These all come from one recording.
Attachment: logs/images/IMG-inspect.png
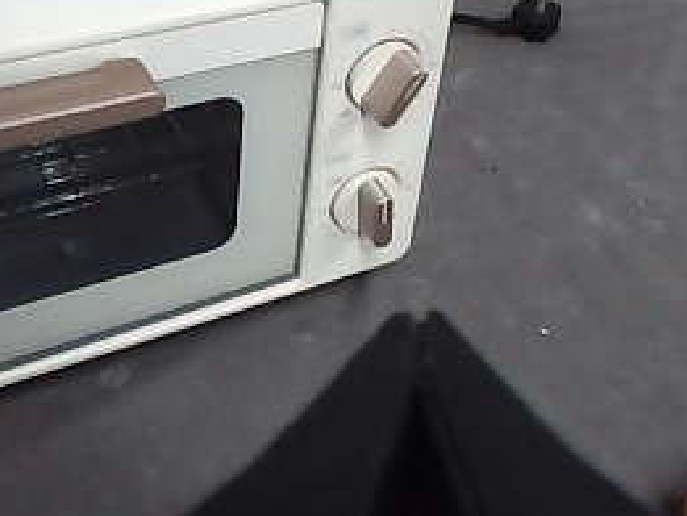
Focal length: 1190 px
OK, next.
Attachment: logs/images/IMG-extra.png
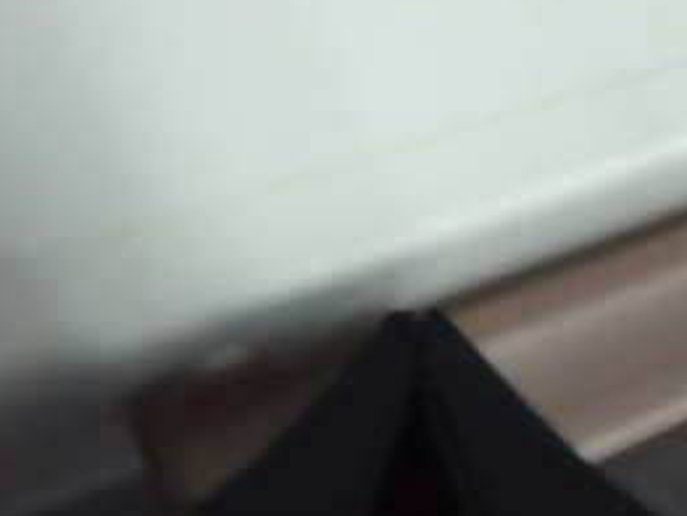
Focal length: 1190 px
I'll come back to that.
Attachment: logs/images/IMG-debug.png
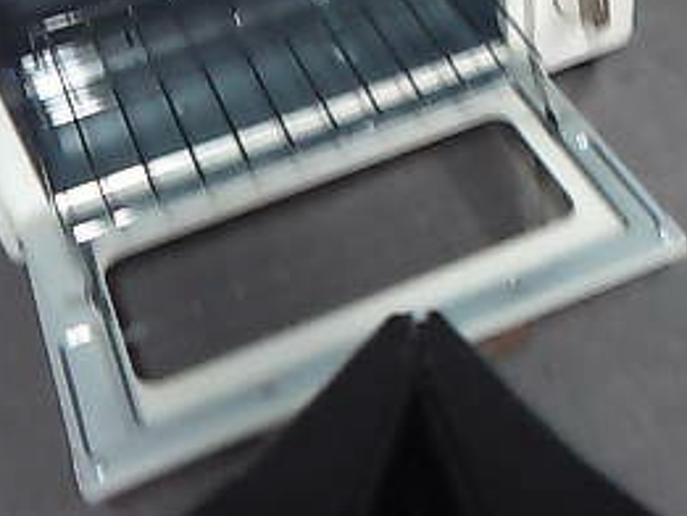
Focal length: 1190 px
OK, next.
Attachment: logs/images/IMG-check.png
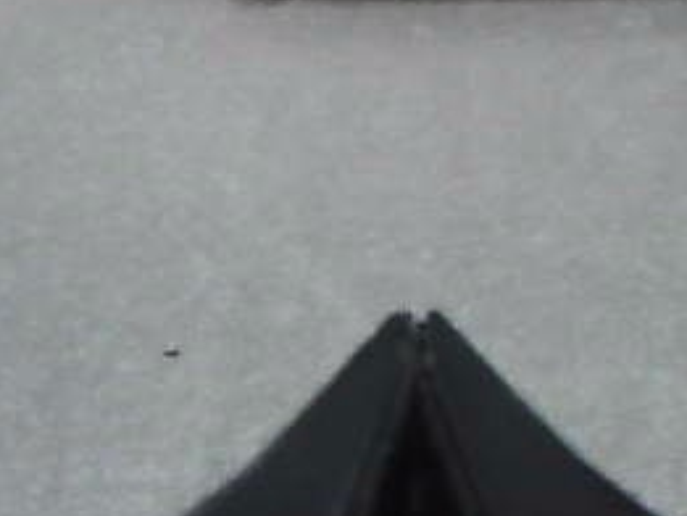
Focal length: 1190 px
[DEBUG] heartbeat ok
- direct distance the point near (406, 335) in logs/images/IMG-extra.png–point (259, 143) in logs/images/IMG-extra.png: 3 centimeters
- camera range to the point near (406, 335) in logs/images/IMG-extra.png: 12 centimeters
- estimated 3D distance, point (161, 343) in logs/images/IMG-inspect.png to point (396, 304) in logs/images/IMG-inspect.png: 12 centimeters
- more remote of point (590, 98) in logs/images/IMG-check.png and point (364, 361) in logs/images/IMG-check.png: point (590, 98) in logs/images/IMG-check.png
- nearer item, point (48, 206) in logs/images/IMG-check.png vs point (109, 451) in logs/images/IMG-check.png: point (109, 451) in logs/images/IMG-check.png
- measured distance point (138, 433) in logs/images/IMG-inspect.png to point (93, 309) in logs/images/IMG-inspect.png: 6 centimeters
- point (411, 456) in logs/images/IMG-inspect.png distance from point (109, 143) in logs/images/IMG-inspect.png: 39 centimeters
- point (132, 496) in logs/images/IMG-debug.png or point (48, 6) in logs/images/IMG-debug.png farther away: point (48, 6) in logs/images/IMG-debug.png
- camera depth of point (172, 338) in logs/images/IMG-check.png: 30 centimeters
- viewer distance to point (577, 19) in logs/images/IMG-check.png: 41 centimeters
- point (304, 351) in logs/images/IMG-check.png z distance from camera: 29 centimeters
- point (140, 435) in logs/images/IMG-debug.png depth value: 53 centimeters
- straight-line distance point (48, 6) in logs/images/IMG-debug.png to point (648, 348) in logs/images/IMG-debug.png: 40 centimeters
